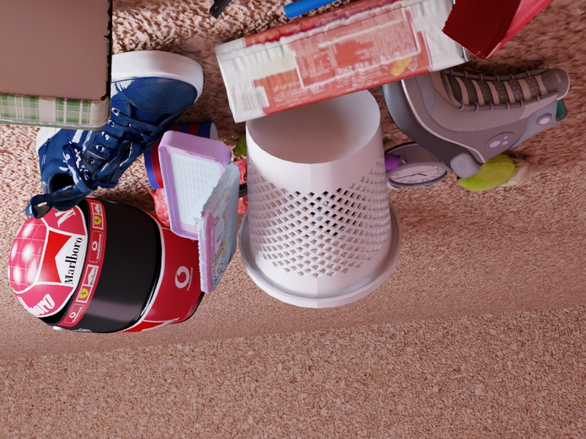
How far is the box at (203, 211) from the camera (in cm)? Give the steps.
Edges: (184, 133), (211, 292)
Physical size across the line of sight ≈ 17.7 cm
Size in pixels = √((211 - 184)² + (292 - 133)²) = 161 px
Focal length ≈ 660 px
Depth = focal length × physical size / size in pixels = 660 × 17.7 / 161 = 72.6 cm
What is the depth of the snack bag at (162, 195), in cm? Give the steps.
Edges: (154, 210), (246, 179)
Physical size across the line of sight ≈ 13.4 cm
Size in pixels = √((246 - 154)² + (210 - 179)²) = 97 px
Depth = focal length × physical size / size in pixels = 660 × 13.4 / 97 = 91.2 cm
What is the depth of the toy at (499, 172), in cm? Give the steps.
Edges: (458, 181), (531, 167)
Physical size across the line of sight ≈ 10.9 cm
Size in pixels = √((531 - 458)² + (181 - 167)²) = 74 px
Depth = focal length × physical size / size in pixels = 660 × 10.9 / 74 = 97.2 cm
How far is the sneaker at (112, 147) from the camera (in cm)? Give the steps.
Edges: (27, 214), (185, 56)
Physical size across the line of sight ≈ 23.4 cm
Size in pixels = √((185 - 27)² + (214 - 56)²) = 223 px
Depth = focal length × physical size / size in pixels = 660 × 23.4 / 223 = 69.3 cm
